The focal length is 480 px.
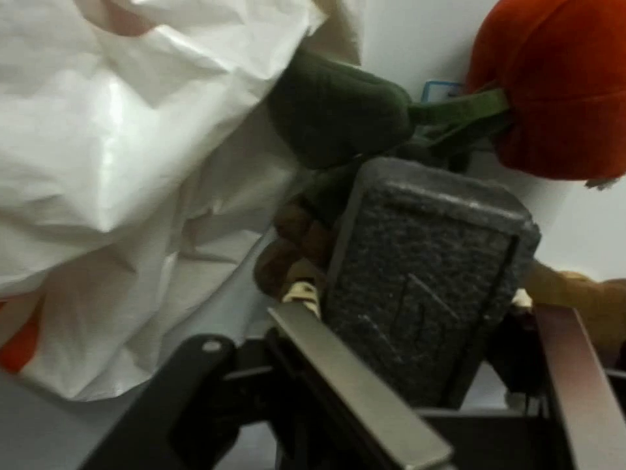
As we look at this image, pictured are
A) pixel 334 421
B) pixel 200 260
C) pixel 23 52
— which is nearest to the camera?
pixel 334 421

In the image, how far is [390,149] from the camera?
8.54 inches

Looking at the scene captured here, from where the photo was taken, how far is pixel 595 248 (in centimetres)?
26.7

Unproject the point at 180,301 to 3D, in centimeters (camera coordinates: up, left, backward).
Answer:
(-4.5, 8.9, -32.1)

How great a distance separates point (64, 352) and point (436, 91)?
24.3 centimetres

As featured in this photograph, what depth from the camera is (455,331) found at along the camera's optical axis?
140 mm

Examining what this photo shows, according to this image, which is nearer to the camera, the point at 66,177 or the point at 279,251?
the point at 66,177

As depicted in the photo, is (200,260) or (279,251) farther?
(200,260)

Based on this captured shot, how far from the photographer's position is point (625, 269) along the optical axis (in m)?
0.270

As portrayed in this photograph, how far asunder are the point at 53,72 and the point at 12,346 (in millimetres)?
171

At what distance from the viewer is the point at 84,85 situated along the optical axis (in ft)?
0.560

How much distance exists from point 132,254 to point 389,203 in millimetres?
161

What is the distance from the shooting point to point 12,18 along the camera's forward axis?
0.497ft

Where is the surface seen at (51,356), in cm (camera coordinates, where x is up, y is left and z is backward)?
(-6.8, 14.5, -26.5)

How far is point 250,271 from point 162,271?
0.076 meters

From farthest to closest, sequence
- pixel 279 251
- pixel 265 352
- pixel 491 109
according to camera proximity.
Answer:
pixel 279 251 → pixel 491 109 → pixel 265 352

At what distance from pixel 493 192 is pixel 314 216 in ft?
0.422

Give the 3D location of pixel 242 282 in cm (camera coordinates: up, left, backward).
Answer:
(-3.3, 4.9, -33.3)

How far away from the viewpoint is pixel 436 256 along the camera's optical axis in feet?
0.435

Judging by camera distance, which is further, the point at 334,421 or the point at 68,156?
the point at 68,156

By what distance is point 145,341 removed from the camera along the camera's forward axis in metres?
0.291

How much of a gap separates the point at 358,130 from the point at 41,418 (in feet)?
1.518

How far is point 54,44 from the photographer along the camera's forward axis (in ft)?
0.531
